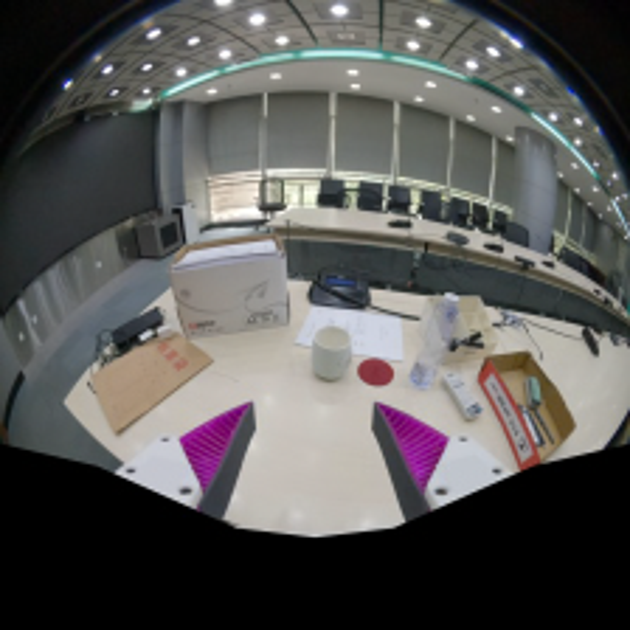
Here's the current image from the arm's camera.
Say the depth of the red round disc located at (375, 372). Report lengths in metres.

0.573

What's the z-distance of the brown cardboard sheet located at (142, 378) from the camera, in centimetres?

50.2

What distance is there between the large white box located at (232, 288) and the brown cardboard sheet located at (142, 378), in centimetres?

34.8

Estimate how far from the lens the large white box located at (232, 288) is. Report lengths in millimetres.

604

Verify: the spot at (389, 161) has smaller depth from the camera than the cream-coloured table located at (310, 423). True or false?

False

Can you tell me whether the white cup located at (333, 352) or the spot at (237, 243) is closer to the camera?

white cup located at (333, 352)

